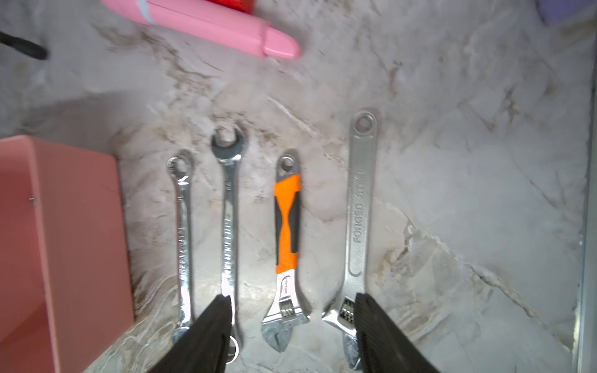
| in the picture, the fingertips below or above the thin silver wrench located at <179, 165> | below |
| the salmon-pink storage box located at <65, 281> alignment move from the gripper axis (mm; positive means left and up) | +228, -84 |
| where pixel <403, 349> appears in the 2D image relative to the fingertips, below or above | below |
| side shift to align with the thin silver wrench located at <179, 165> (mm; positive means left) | +144 |
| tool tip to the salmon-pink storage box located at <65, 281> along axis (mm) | 81 |
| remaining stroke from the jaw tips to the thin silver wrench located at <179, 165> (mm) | 177 |
